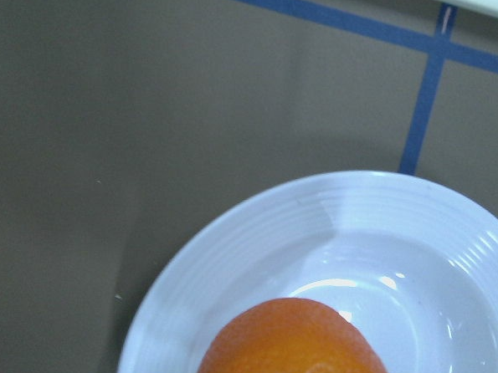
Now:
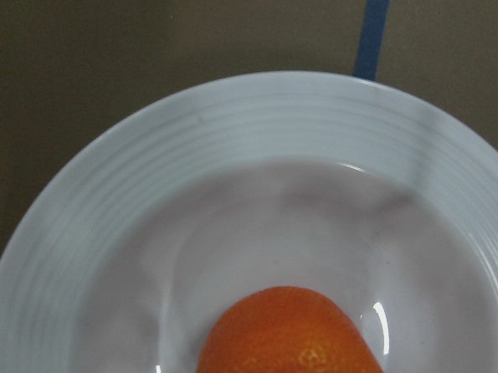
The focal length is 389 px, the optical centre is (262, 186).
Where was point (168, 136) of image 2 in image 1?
[277, 214]
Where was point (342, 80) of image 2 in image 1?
[405, 178]
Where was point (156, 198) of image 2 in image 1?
[263, 257]
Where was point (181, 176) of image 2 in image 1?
[282, 241]
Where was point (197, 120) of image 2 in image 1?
[298, 203]
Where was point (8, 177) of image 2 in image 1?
[135, 229]
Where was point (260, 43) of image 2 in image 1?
[333, 132]
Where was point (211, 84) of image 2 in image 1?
[311, 178]
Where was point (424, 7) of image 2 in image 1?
[458, 108]
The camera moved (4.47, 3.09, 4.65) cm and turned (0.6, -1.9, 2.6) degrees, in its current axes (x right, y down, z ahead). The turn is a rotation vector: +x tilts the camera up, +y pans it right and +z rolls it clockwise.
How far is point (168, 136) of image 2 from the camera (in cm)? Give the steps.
In image 1: (277, 214)
Lens distortion: small
With the camera's turn undone = (277, 214) rotated by (-0.6, 1.9, -2.6) degrees = (291, 217)
Parallax in x = 291 - 168 = 123 px
Pixels from centre = 291 - 262 = 29 px
Depth = (focal length * move right - pixels from centre * move ahead) / parallax = (389 * 4.47 - 29 * 4.65) / 123 = (1738.83 - 134.85) / 123 = 1603.98 / 123 = 13.0 cm
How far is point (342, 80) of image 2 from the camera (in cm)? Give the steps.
In image 1: (405, 178)
Lens distortion: small
With the camera's turn undone = (405, 178) rotated by (-0.6, 1.9, -2.6) degrees = (419, 175)
Parallax in y = 175 - 80 = 95 px
Pixels from centre = 175 - 186 = -11 px
Depth = (focal length * move down - pixels from centre * move ahead) / parallax = (389 * 3.09 - (-11) * 4.65) / 95 = (1202.01 - (-51.15)) / 95 = 1253.16 / 95 = 13.2 cm
